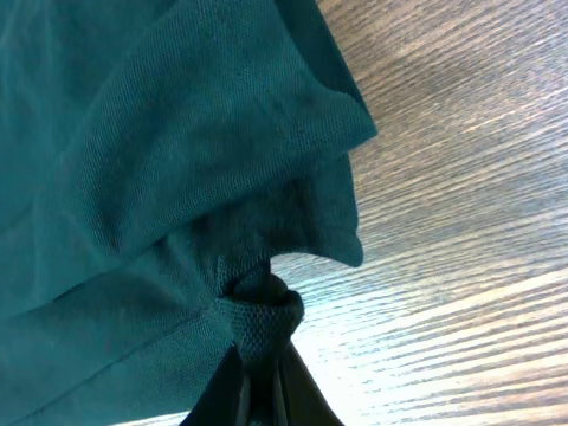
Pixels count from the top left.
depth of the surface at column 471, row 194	5.4 in
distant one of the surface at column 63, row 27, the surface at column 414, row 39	the surface at column 63, row 27
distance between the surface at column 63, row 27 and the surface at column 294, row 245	5.3 in
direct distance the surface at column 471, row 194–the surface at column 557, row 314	2.0 in
